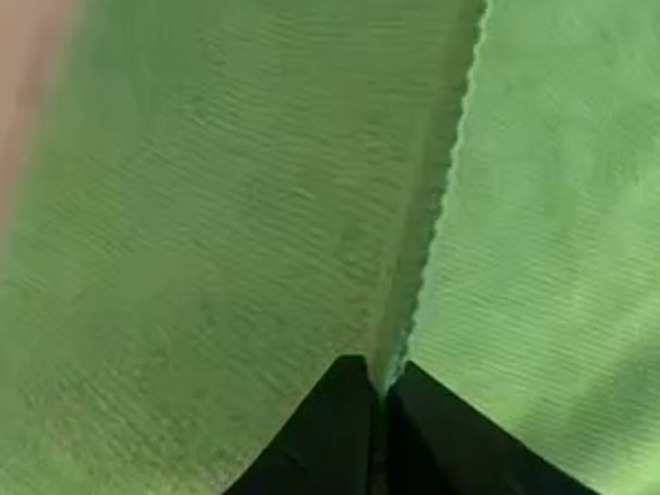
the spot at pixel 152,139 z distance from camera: 18.5 cm
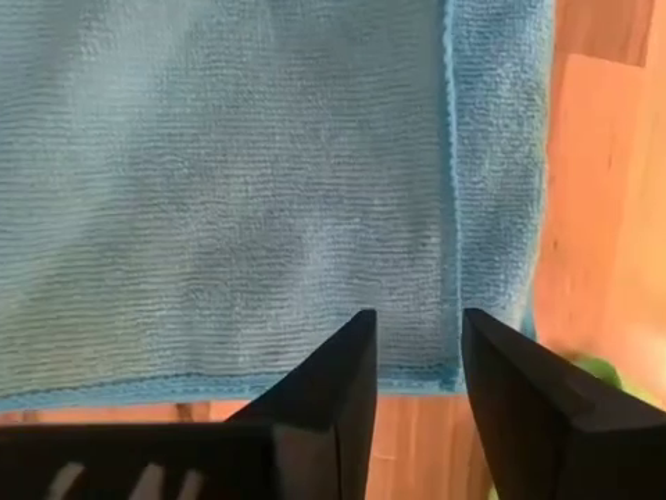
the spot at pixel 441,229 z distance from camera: 14.5 cm
